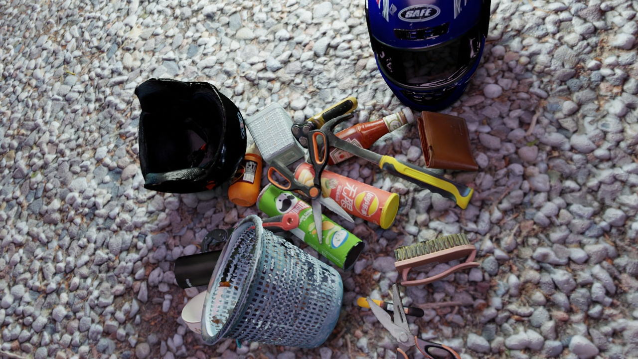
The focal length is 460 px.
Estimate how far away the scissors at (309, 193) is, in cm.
89.7
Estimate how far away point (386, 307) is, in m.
0.84
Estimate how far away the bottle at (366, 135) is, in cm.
95.9
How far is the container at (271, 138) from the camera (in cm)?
101.1
